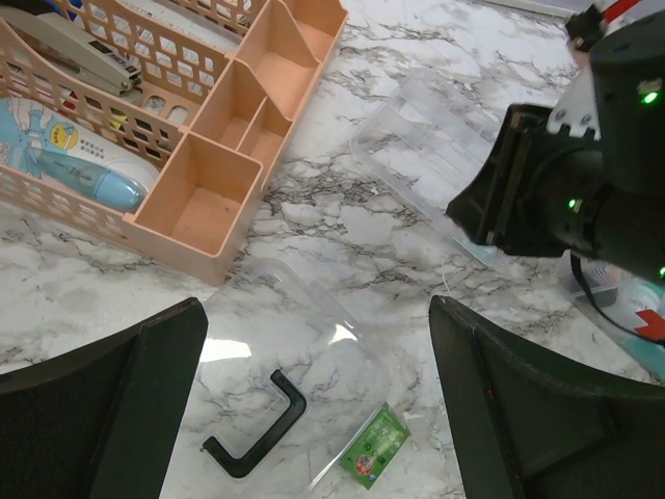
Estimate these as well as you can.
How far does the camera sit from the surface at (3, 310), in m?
0.318 m

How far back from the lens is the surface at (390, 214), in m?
0.425 m

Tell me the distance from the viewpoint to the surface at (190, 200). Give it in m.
0.377 m

